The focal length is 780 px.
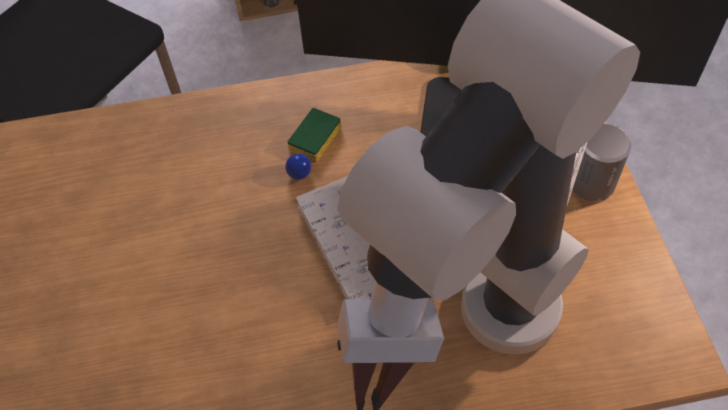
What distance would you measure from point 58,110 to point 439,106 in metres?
0.97

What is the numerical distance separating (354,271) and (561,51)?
609mm

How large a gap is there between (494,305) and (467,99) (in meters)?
0.48

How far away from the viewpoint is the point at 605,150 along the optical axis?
1153 millimetres

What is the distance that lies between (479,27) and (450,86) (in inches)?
29.08

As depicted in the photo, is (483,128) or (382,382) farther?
(382,382)

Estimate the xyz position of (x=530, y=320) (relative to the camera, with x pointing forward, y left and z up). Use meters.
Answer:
(1.080, -0.232, -0.160)

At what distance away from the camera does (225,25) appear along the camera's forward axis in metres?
2.62

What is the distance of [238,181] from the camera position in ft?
4.21

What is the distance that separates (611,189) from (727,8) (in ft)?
1.01

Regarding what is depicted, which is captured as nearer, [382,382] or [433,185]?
[433,185]

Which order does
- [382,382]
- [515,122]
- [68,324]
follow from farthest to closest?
1. [68,324]
2. [382,382]
3. [515,122]

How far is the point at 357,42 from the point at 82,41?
1014mm

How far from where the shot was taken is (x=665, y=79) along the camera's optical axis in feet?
3.90

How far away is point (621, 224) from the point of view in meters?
1.21

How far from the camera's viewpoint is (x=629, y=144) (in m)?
1.16

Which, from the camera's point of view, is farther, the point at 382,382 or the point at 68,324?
the point at 68,324

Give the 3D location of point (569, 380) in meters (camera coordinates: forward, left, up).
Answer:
(1.071, -0.284, -0.241)

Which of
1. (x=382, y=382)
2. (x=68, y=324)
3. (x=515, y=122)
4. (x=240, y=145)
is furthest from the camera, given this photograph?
(x=240, y=145)

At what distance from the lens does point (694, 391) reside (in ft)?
3.46

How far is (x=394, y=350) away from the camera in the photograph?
78.5cm

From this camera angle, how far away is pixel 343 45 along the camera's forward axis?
4.049ft

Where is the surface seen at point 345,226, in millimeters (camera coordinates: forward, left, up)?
(1192, 28, -33)
